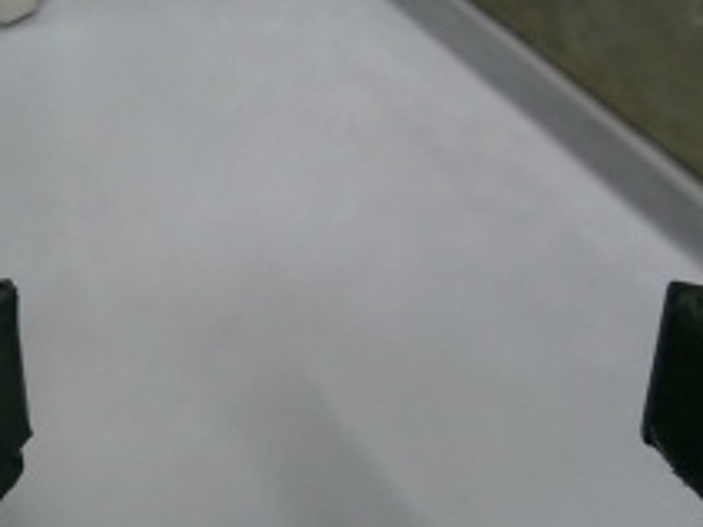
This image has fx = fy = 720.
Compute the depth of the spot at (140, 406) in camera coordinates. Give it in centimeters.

Roughly 17.9 cm from the viewpoint.

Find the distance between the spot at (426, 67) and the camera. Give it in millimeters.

Estimated at 247 mm.

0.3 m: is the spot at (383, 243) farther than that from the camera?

no

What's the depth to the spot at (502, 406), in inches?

It's 7.3 in away.

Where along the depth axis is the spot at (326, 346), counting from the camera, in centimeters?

19.1 cm.

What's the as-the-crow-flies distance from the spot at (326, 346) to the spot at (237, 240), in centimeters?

About 4.3 cm apart.

